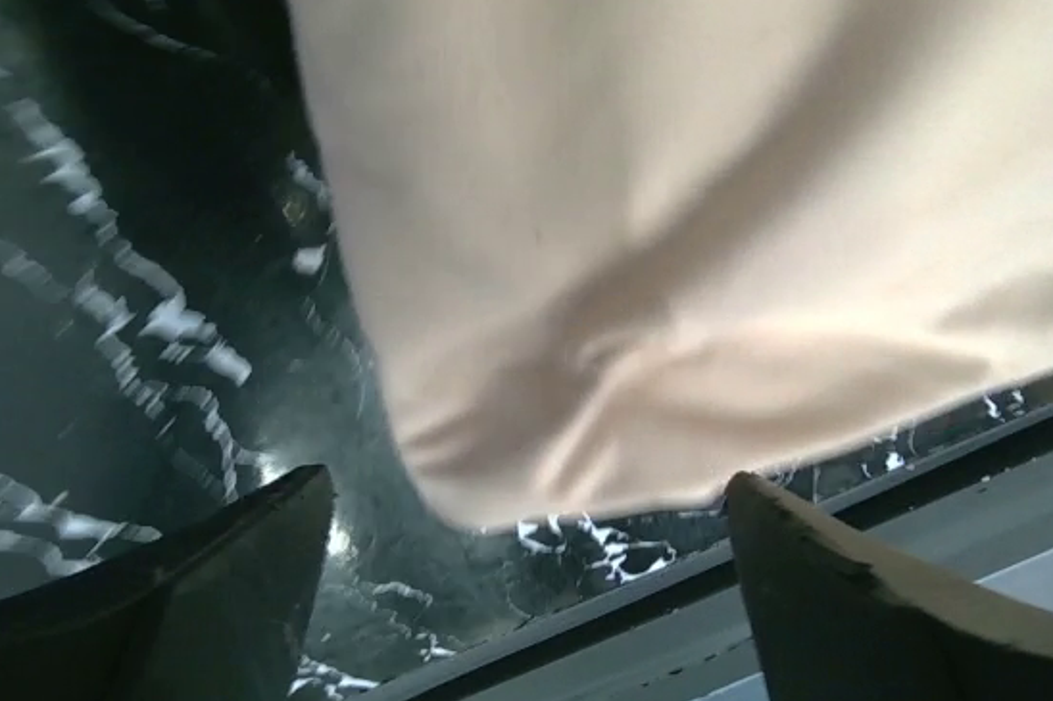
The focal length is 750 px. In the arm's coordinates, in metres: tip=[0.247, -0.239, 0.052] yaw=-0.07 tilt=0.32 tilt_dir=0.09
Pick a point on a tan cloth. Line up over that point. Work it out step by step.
Tan cloth: pixel (713, 194)
Where the gripper would land: (496, 390)
Error right in the image ≈ 0.040 m
Error up in the image ≈ 0.047 m
Image right, in the arm's axes = (cos(yaw), sin(yaw)) = (cos(-0.07), sin(-0.07)) = (0.998, -0.070)
Image up, in the arm's axes = (-sin(yaw), cos(yaw)) = (0.070, 0.998)
Move = error right · image right + error up · image up = 0.040 · (0.998, -0.070) + 0.047 · (0.070, 0.998) = (0.043, 0.044) m
Goal = tip + move = (0.247, -0.239) + (0.043, 0.044) = (0.290, -0.195) m
Length of the move = √(0.043² + 0.044²) = 0.062 m
Already lined up (within 0.02 m)? 0.062 ≥ 0.02, so no
